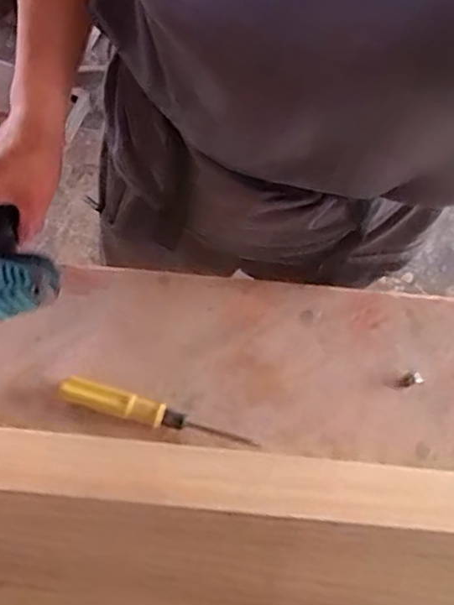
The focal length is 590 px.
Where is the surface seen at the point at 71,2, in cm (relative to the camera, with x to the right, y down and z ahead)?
(-13.0, -25.0, 46.7)

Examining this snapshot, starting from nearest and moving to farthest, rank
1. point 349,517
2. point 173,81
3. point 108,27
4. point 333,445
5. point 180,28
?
point 180,28 → point 173,81 → point 108,27 → point 349,517 → point 333,445

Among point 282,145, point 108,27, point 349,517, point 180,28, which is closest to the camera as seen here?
point 180,28

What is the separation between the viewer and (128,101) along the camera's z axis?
510mm

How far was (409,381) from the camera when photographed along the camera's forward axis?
0.59m

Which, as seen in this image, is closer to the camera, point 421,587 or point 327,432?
point 421,587

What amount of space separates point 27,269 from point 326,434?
1.030 feet

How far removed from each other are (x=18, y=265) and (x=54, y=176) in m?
0.09

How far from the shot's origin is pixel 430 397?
23.21 inches

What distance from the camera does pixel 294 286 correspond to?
61.6 centimetres

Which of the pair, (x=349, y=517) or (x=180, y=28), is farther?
(x=349, y=517)

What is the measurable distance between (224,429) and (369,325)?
183 millimetres

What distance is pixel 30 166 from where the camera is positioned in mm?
495

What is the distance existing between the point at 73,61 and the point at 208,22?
0.25m

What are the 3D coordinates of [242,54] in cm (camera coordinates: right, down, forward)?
(0.8, -13.0, 29.7)

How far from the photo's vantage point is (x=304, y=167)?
1.183 ft

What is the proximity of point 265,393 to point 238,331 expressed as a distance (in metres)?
0.07

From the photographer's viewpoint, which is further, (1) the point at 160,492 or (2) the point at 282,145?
(1) the point at 160,492

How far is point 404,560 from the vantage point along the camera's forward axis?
48.2 centimetres

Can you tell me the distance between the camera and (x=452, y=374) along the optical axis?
0.60 m

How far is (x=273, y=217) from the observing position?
0.48m

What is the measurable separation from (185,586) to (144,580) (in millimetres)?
31

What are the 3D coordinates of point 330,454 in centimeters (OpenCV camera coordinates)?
(9.5, 14.0, 56.1)
